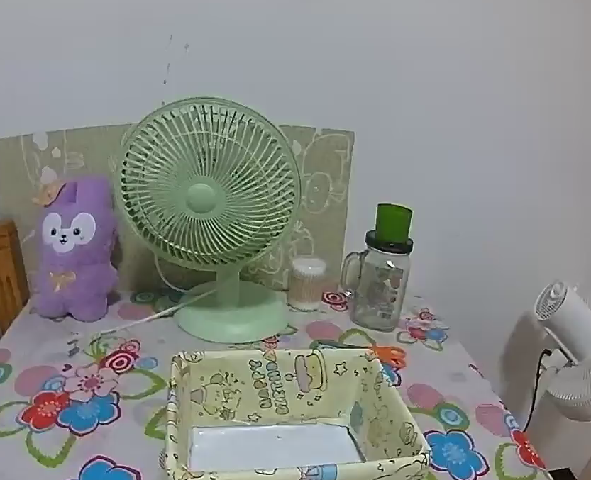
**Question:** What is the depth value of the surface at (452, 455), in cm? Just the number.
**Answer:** 41.4

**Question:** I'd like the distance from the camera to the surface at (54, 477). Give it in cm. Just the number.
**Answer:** 31.4

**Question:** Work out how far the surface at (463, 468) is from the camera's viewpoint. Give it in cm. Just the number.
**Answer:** 39.5

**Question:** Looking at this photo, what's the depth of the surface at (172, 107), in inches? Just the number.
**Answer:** 18.0

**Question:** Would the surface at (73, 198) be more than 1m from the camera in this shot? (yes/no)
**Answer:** no

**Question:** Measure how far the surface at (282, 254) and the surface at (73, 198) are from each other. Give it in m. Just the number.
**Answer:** 0.356

